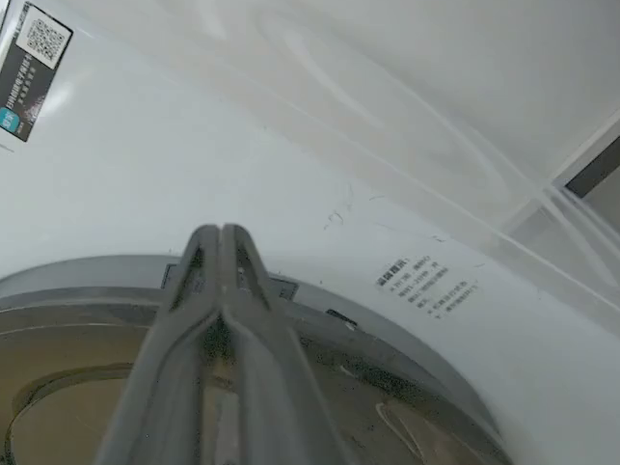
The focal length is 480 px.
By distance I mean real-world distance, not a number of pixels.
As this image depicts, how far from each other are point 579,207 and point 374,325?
0.62 meters

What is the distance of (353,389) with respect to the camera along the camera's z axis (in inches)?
10.68

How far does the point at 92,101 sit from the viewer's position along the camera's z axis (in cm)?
21.7

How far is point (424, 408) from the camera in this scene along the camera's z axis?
0.911 feet

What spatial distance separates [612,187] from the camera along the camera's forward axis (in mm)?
808

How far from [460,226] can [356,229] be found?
6.1 cm

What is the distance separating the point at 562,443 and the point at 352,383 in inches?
7.24

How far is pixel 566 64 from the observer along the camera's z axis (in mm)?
734

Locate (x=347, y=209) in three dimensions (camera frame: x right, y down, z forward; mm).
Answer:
(18, -12, 248)

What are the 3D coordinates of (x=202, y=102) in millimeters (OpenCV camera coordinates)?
(-51, -62, 218)

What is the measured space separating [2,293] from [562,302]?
1.082 feet

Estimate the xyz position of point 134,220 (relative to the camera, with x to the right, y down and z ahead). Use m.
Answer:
(-0.096, -0.007, 0.248)

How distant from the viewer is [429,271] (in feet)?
0.89

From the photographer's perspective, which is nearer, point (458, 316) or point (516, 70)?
point (458, 316)

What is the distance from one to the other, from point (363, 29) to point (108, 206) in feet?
1.77

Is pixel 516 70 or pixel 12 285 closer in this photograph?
pixel 12 285

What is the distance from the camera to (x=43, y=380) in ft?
0.98

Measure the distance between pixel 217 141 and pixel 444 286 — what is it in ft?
0.48

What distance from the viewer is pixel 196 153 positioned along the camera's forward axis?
22.7 cm

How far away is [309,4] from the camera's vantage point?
2.128 feet

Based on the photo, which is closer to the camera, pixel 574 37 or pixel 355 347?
pixel 355 347
